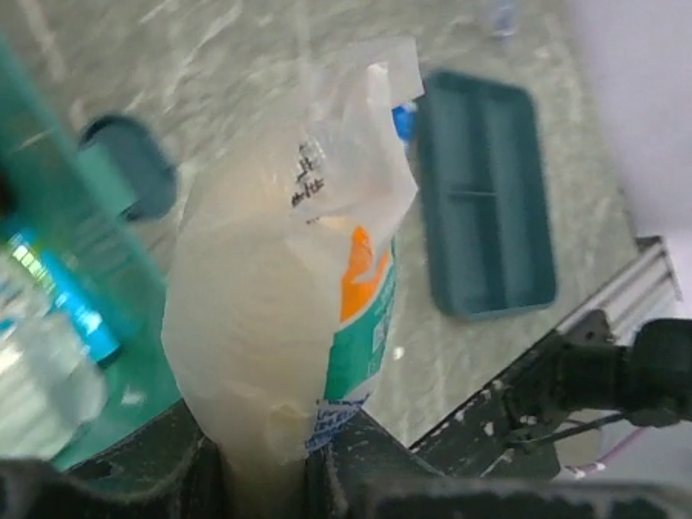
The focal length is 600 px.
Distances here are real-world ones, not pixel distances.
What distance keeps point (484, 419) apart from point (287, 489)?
484 mm

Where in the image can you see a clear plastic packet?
(290, 266)

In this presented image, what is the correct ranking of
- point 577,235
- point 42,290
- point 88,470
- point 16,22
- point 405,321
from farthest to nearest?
point 577,235 → point 405,321 → point 16,22 → point 42,290 → point 88,470

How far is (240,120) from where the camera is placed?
419 mm

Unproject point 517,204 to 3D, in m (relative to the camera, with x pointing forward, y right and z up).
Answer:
(0.602, 0.167, 0.053)

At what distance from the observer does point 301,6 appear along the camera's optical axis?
46.8 cm

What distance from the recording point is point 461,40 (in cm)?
59.2

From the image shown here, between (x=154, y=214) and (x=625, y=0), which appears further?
(x=625, y=0)

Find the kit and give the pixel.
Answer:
[45,174]

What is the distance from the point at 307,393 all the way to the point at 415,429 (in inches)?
16.72

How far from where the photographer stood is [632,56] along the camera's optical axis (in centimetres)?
75.2

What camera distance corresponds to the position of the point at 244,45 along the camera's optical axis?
0.43m

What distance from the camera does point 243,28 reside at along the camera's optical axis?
43.1cm

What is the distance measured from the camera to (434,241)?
51.6 centimetres

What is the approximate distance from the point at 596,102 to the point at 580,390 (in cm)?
36.3

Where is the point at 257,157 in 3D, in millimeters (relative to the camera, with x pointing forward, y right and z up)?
(85, -13, 14)

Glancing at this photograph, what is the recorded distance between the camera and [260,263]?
82mm

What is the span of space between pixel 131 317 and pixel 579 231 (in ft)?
1.79

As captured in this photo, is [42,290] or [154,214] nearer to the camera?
[154,214]
